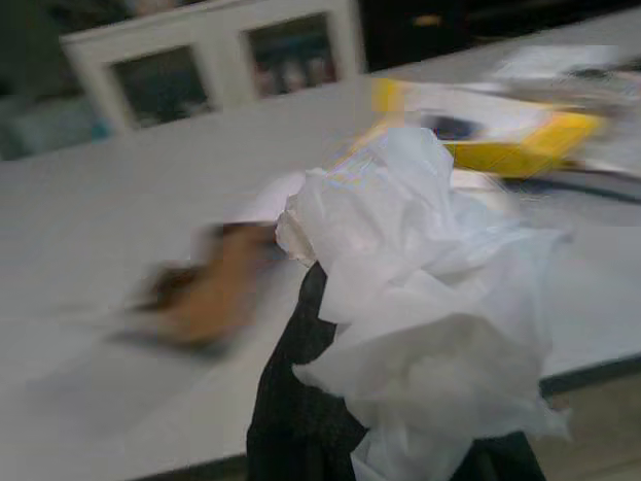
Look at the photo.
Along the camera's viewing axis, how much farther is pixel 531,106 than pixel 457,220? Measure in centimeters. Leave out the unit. 28.3
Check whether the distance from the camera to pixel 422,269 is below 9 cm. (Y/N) Y.
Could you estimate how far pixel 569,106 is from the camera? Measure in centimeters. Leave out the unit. 37.6
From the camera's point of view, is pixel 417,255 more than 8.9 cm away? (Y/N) N.
